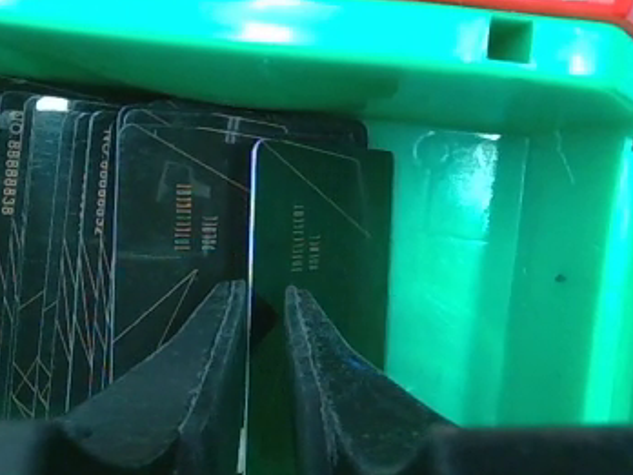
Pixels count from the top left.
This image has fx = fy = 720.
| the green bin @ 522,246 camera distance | 185 mm. |
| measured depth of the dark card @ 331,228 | 167 mm. |
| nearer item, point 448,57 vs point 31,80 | Point 448,57. |
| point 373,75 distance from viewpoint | 120 mm. |
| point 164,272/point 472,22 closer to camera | Point 472,22. |
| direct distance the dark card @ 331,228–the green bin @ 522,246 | 52 mm. |
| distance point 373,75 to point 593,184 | 62 mm. |
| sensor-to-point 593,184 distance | 155 mm. |
